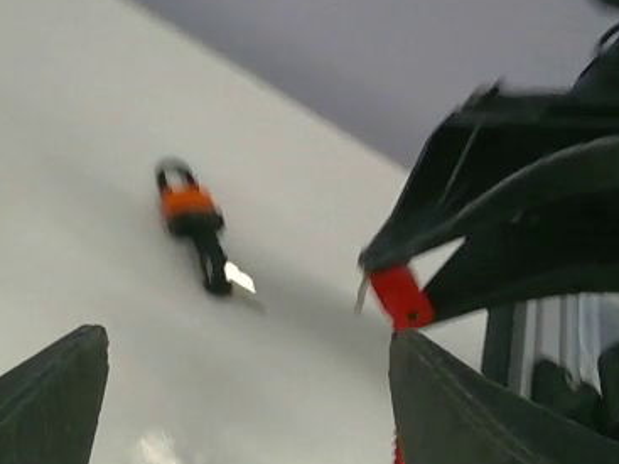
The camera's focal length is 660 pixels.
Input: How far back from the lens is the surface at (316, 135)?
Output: 28.6 in
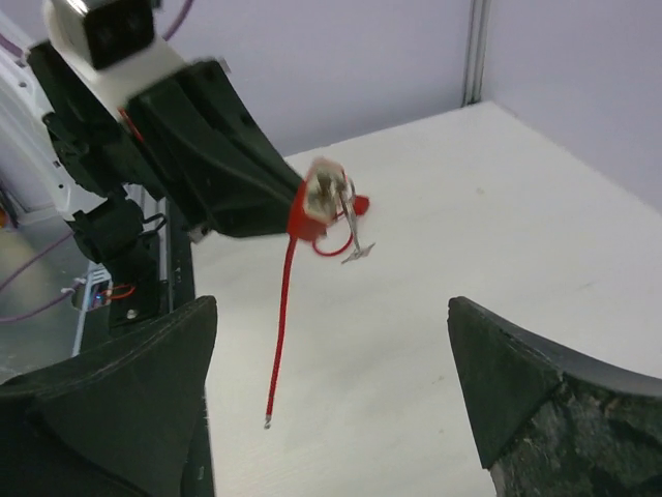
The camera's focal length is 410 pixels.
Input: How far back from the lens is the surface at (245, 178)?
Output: 9.1 in
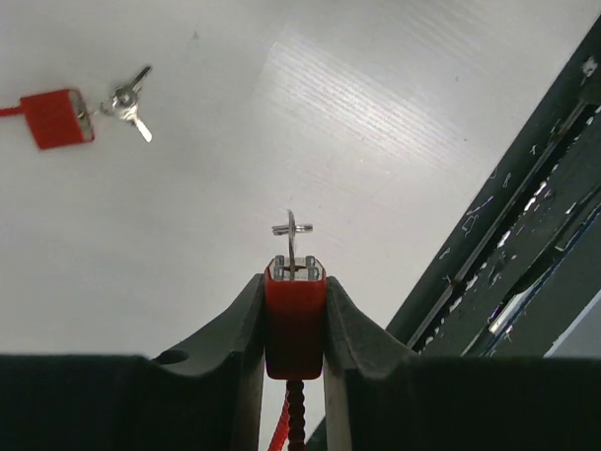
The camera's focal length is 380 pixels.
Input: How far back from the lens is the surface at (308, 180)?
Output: 11.3 in
